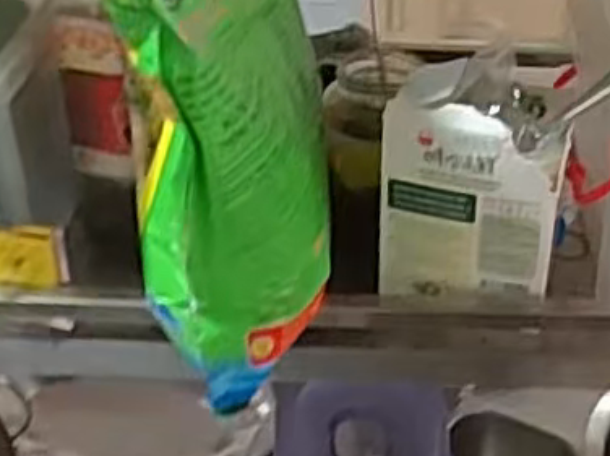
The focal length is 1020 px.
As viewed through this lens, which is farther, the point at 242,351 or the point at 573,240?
the point at 573,240

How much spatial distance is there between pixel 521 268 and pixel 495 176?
66mm

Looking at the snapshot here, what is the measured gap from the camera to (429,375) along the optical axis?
82.2 centimetres

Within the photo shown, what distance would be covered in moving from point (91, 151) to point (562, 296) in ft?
1.090

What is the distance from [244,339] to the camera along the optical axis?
1.925ft

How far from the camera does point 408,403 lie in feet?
2.676

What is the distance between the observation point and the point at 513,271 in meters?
0.619

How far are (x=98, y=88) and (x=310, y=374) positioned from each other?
29.8 centimetres

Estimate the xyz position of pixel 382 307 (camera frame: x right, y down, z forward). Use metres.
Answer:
(0.050, 0.052, 0.664)

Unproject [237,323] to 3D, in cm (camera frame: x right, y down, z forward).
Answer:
(-3.7, 5.4, 58.0)

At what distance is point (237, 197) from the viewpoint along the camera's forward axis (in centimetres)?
53.6

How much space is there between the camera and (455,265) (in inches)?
24.79

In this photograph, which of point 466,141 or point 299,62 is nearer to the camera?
point 466,141

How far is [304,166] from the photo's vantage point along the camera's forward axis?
601 millimetres

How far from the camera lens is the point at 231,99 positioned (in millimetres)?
515

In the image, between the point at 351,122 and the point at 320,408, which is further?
the point at 320,408

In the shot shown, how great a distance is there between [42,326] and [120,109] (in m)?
0.147

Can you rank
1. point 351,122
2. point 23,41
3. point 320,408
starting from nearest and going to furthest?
point 23,41
point 351,122
point 320,408

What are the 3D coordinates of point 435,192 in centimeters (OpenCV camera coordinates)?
(7.8, -2.1, 60.9)

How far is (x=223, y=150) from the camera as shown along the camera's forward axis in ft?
1.701

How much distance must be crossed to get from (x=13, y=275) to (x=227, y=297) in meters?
0.153

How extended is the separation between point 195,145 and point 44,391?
78.8 cm

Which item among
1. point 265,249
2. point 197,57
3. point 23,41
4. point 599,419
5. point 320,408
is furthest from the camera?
point 599,419
